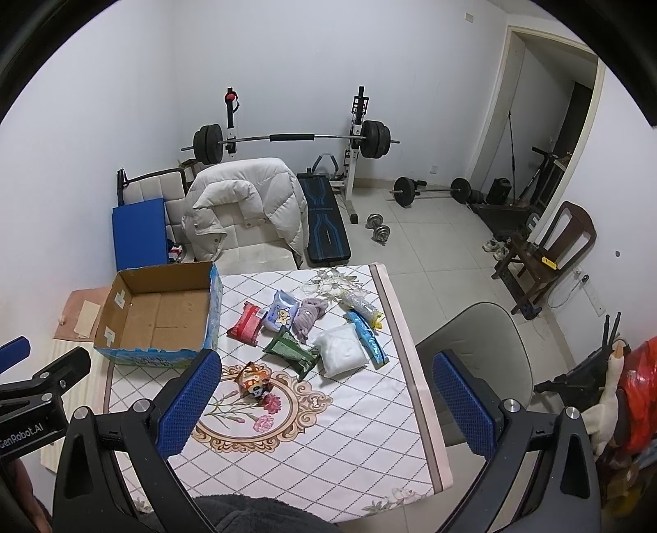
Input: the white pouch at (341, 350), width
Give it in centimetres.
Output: Just about 9.4 centimetres.
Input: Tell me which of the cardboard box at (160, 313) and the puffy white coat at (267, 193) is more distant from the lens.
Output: The farther one is the puffy white coat.
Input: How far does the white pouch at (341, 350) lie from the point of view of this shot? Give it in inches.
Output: The white pouch at (341, 350) sits about 21.1 inches away.
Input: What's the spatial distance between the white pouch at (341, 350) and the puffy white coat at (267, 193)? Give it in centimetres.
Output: About 78.9 centimetres.
